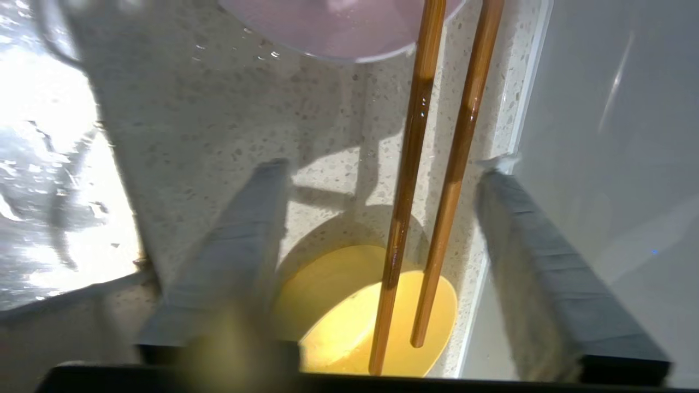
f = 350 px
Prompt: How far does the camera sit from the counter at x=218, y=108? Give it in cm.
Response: Approximately 14.0 cm.

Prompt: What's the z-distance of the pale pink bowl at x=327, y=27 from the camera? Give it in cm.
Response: Roughly 12.6 cm from the viewpoint.

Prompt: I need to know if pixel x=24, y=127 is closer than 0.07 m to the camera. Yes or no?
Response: no

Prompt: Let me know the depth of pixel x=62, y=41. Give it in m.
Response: It's about 0.111 m away.

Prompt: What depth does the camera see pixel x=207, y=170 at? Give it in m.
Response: Estimated at 0.148 m.

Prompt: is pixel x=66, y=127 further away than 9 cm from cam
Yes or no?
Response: yes

